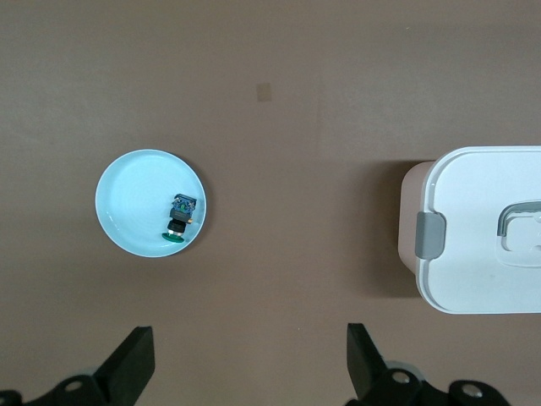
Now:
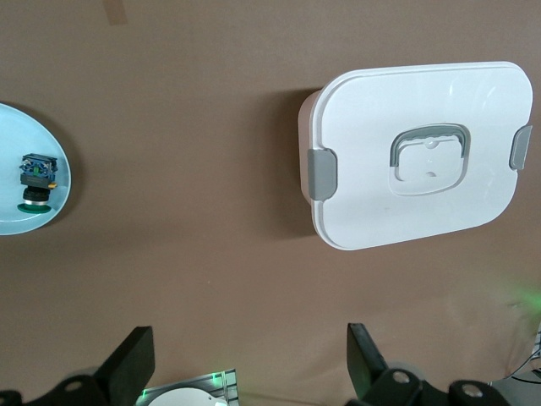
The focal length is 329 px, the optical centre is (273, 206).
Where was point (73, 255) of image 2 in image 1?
[189, 283]
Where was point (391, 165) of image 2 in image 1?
[499, 234]
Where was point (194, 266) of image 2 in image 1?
[289, 310]
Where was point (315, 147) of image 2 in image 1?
[426, 210]
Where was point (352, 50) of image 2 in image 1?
[456, 130]
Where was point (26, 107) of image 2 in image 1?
[184, 158]
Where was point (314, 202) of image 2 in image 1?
[419, 260]
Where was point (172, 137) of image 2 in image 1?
[289, 191]
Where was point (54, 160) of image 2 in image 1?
[195, 200]
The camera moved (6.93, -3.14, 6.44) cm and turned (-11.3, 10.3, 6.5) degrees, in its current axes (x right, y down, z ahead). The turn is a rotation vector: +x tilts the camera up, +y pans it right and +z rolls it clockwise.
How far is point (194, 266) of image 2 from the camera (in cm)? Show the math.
Same point in image 1: (289, 310)
Lens distortion: small
Corrected for the turn = (289, 310) rotated by (11.3, -10.3, -6.5) degrees = (238, 243)
Disparity in x = 238 - 194 = 44 px
Pixels from centre = 238 - 273 = -35 px
Depth = (focal length * move right - pixels from centre * move ahead) / disparity = (329 * 6.93 - (-35) * 6.44) / 44 = (2279.97 - (-225.4)) / 44 = 2505.37 / 44 = 56.9 cm
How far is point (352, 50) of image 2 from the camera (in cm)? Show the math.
Same point in image 1: (456, 130)
Lens distortion: small
Corrected for the turn = (456, 130) rotated by (11.3, -10.3, -6.5) degrees = (382, 49)
Disparity in x = 382 - 352 = 30 px
Pixels from centre = 382 - 273 = 109 px
Depth = (focal length * move right - pixels from centre * move ahead) / disparity = (329 * 6.93 - 109 * 6.44) / 30 = (2279.97 - 701.96) / 30 = 1578.01 / 30 = 52.6 cm
